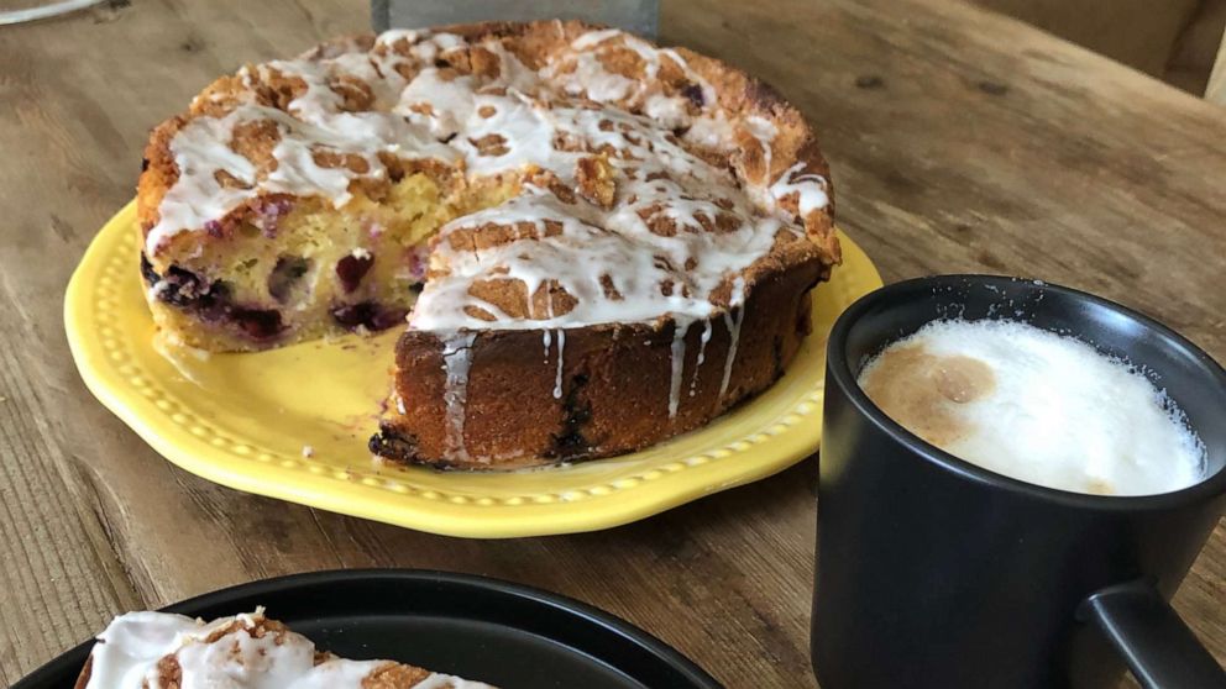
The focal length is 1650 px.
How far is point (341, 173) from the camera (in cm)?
57.8
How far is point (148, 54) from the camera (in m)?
0.741
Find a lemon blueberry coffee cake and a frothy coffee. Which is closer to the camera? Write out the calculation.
Lemon blueberry coffee cake: at (499, 233), depth: about 53.5 cm
Frothy coffee: at (1035, 409), depth: about 37.5 cm
Depths: 37.5 < 53.5
Closer to the camera: frothy coffee
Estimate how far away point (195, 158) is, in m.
0.571
